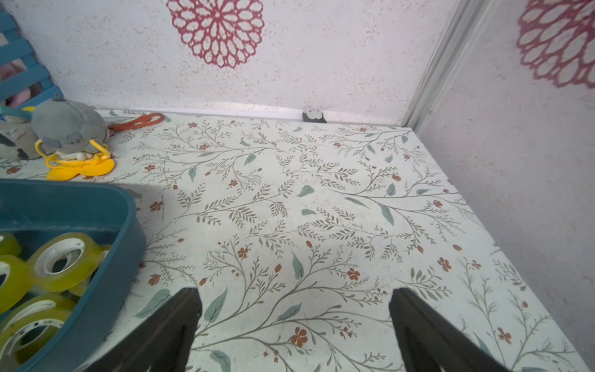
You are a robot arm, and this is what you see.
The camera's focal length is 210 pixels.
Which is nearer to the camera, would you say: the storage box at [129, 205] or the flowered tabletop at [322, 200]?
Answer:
The storage box
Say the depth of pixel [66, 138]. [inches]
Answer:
About 11.9 inches
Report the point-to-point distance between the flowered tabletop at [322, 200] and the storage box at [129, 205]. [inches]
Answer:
About 9.6 inches
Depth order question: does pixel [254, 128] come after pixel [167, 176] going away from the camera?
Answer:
Yes
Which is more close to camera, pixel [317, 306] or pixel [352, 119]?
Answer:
Pixel [317, 306]
